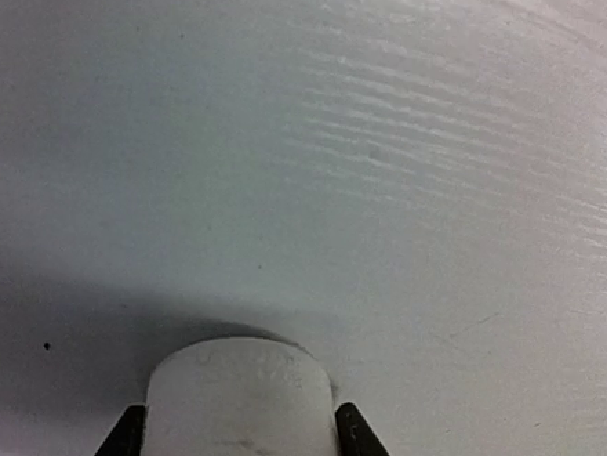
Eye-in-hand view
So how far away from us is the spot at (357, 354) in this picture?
It's roughly 9.7 centimetres from the lens.

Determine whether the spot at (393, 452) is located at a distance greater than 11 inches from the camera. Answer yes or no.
no

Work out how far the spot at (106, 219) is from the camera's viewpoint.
It's 7.2 centimetres away.

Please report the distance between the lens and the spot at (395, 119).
Depth: 6.9 centimetres.

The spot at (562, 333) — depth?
Looks like 10.6 centimetres.

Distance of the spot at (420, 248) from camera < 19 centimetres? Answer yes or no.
yes

